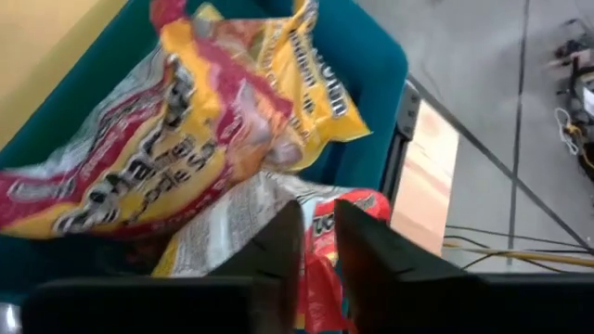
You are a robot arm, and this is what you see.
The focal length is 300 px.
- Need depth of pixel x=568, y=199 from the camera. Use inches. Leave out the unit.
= 113.1
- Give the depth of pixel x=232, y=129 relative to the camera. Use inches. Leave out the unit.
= 5.8
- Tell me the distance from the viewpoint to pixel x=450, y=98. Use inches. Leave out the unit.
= 82.1
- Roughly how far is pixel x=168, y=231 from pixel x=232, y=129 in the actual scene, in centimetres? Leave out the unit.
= 6.2
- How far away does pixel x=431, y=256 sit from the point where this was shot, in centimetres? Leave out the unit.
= 6.7
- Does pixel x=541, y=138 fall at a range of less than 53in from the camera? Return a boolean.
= false
